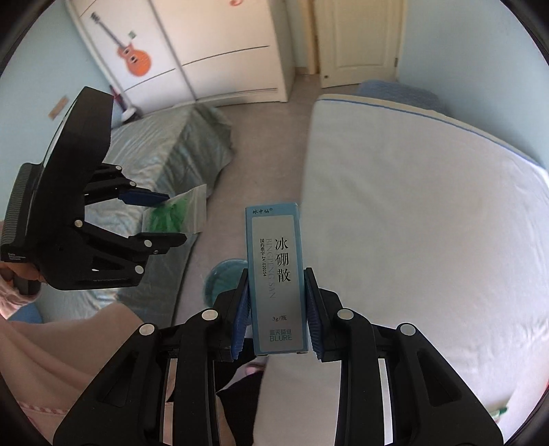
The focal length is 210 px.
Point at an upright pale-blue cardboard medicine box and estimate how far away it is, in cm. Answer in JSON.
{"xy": [275, 274], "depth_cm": 10.8}
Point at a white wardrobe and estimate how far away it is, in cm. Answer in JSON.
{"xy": [220, 47], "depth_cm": 105.4}
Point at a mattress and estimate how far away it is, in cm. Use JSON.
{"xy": [412, 222], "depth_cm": 21.3}
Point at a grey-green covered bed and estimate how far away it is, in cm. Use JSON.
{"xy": [164, 151], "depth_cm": 76.2}
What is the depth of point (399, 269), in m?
0.195
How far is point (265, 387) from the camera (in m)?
0.164
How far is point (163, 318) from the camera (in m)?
0.805
